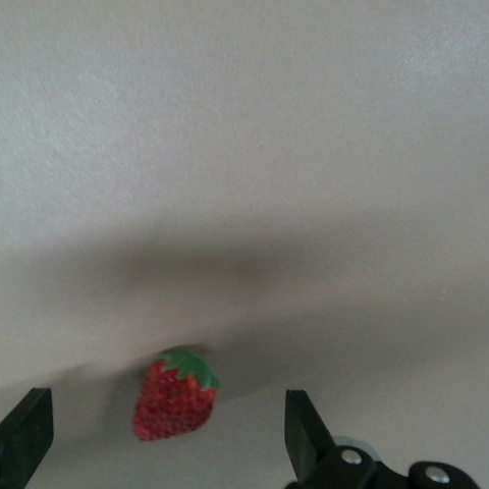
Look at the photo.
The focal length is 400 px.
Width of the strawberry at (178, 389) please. 1.1 inches
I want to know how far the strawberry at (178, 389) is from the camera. 6.2 inches
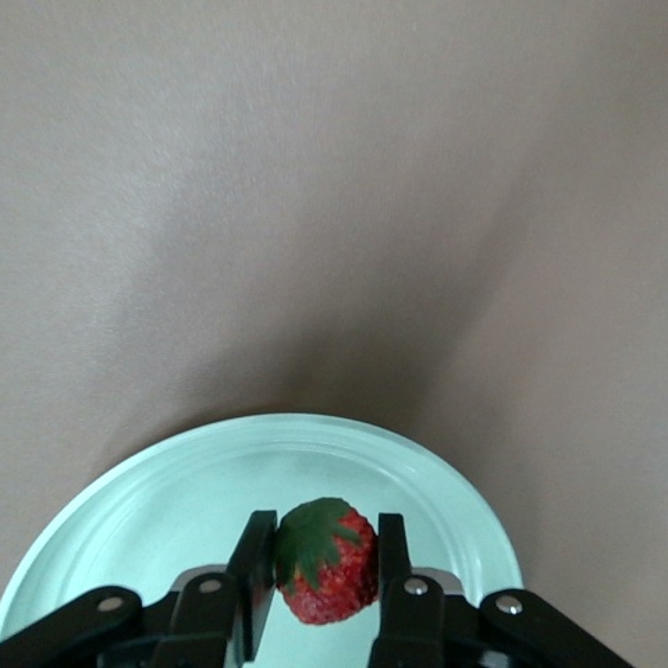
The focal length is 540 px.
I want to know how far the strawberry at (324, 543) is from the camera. 5.3 inches
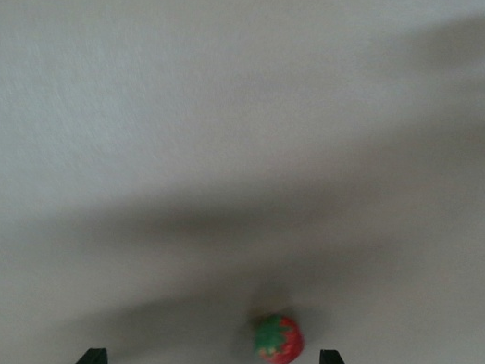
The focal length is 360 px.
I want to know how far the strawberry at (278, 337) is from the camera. 8.6 inches
